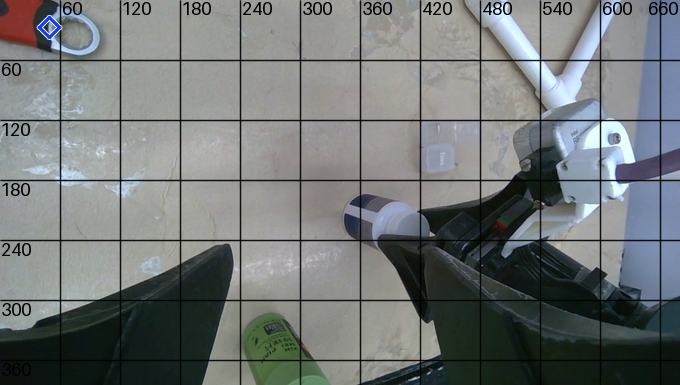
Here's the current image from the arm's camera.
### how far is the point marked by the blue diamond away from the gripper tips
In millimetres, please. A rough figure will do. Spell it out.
Two hundred fifty-three millimetres.

